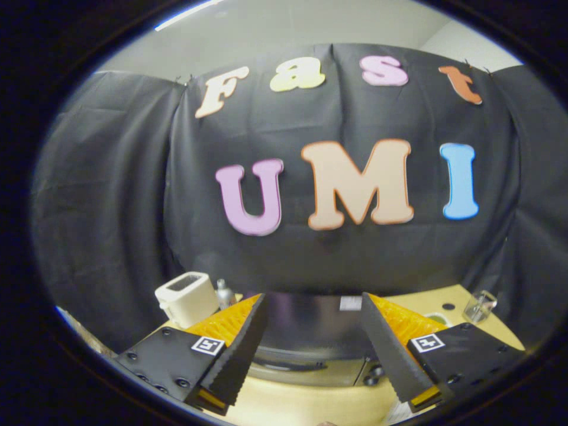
Where along the depth axis is the point at x=315, y=76, counting from the camera?

57.6 centimeters.

Guess how far the point at x=289, y=212 is from the lens.

67.8 centimeters.

camera distance: the point at x=206, y=92 less than the cream toaster @ x=186, y=297?

No.

Length of the straight line joining the point at x=315, y=76 and the cream toaster @ x=186, y=297?

99.1 centimeters.

